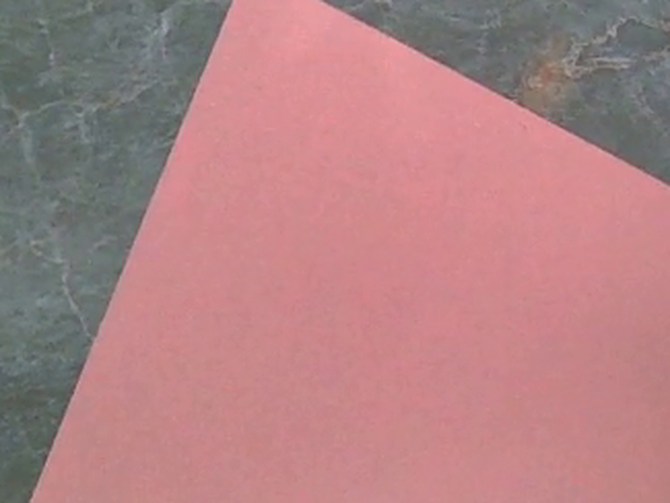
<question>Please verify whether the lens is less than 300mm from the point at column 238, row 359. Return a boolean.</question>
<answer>True</answer>
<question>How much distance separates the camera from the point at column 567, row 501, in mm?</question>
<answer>164mm.</answer>
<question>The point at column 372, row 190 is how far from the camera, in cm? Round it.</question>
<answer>16cm.</answer>
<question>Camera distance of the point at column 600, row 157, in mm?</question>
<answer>181mm.</answer>
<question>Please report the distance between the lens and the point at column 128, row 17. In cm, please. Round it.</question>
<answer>15cm.</answer>
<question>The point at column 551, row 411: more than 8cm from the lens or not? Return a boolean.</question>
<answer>True</answer>
